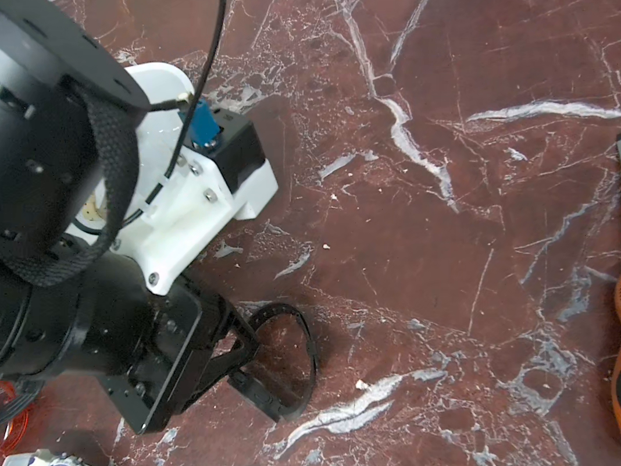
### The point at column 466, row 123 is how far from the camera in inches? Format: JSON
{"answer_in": 12.8}

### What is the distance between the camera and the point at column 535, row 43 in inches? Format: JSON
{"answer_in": 13.2}

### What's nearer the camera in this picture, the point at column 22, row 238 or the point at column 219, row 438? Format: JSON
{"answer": "point at column 22, row 238"}

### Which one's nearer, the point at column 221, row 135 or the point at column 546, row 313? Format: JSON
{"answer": "point at column 221, row 135"}

